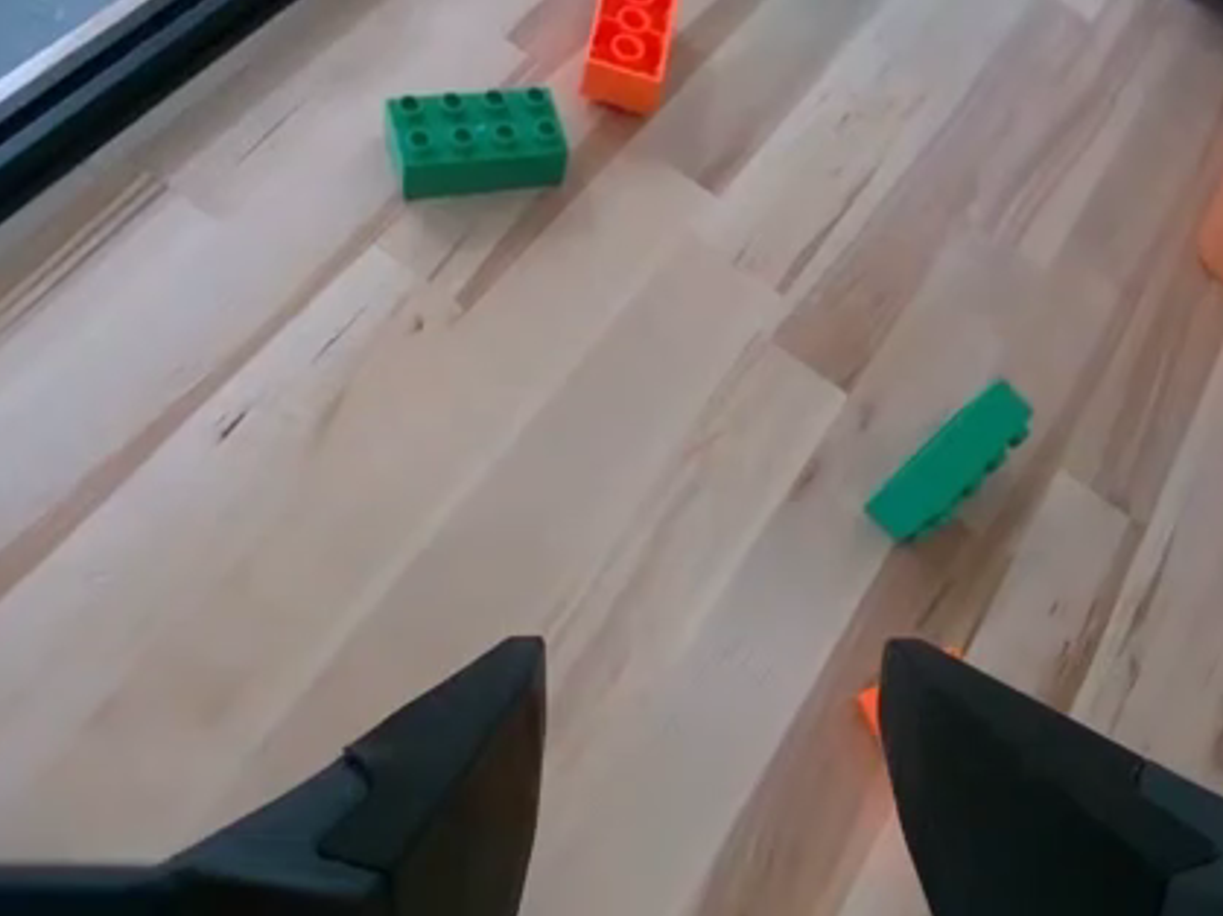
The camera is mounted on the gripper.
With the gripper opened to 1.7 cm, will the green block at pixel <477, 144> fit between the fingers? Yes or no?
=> No.
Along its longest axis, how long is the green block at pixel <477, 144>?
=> 6.4 cm.
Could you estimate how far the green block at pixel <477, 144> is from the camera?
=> 35.6 cm.
